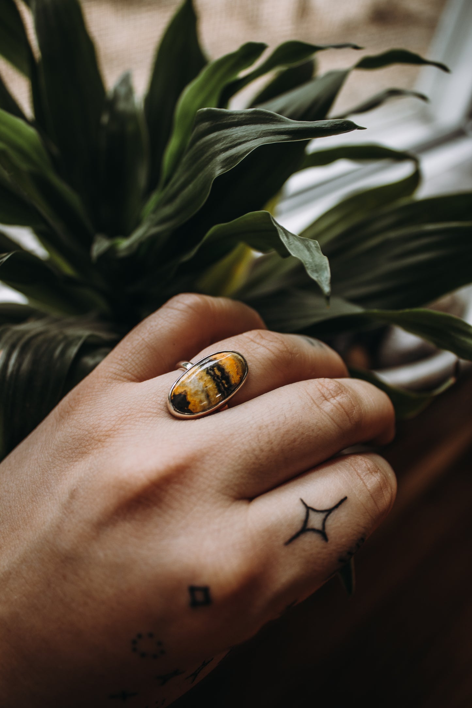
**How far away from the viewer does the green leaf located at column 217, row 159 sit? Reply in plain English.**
The distance between the lens and the green leaf located at column 217, row 159 is 0.138 m.

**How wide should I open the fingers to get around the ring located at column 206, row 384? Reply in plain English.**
The physical width of the ring located at column 206, row 384 comes out to 0.015 m.

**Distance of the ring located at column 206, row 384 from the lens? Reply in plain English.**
The z-distance from the camera to the ring located at column 206, row 384 is 0.137 m.

